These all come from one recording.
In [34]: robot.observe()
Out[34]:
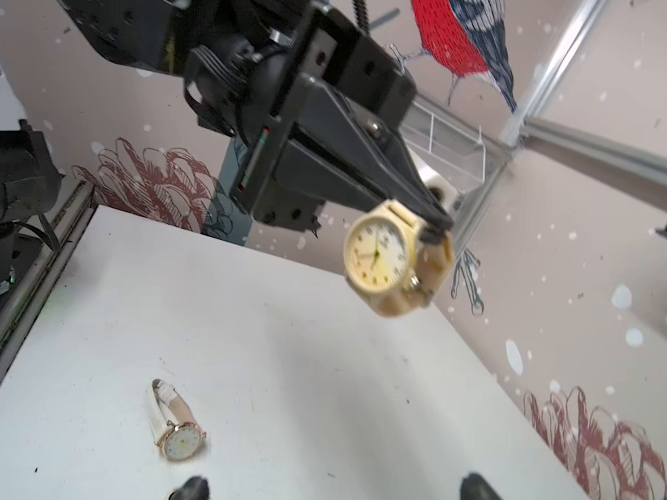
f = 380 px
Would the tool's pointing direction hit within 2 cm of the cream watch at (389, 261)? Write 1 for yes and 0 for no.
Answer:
0
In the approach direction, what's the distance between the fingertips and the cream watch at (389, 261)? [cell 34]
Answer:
8.0 cm
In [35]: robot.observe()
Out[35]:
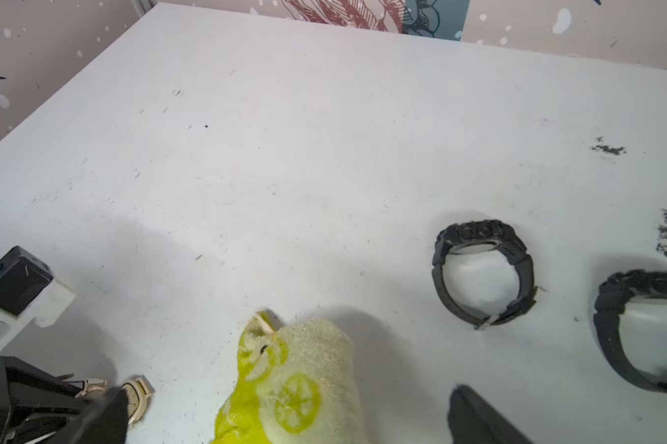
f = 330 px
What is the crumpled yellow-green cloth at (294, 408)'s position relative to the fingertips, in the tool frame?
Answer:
right by 0.3 cm, down by 9.4 cm and forward by 6.4 cm
